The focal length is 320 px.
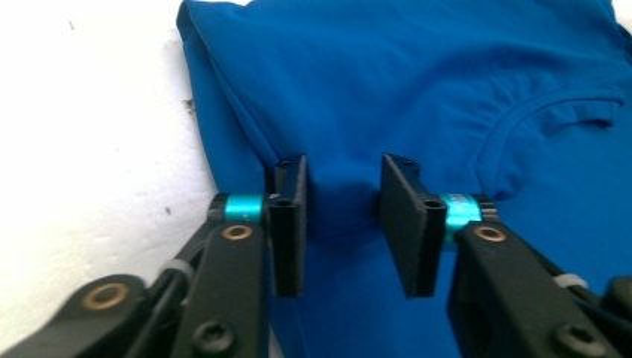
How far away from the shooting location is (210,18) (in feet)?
0.37

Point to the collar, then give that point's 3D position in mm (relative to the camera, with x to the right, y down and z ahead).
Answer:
(514, 124), at (100, -27, 160)

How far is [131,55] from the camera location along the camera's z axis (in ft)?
0.42

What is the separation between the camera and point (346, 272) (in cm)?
9.8

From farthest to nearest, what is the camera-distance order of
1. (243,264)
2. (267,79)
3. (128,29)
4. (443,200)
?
(128,29)
(267,79)
(443,200)
(243,264)

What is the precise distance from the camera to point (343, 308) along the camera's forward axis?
0.09 meters

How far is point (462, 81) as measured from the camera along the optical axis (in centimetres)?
16.6

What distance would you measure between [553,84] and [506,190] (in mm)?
100

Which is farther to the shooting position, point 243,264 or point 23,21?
point 23,21

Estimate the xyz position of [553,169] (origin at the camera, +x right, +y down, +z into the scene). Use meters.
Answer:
(0.121, -0.004, 0.162)

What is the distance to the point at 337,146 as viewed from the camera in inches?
4.40

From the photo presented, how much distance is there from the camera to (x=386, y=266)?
0.10 meters

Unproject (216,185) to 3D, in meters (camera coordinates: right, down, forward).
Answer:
(-0.031, 0.003, 0.104)

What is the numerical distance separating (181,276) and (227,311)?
0.71 inches

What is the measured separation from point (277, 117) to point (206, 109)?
0.94 inches

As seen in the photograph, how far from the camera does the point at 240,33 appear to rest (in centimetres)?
11.3

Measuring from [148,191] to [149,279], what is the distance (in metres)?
0.03

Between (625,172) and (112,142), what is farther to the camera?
(625,172)
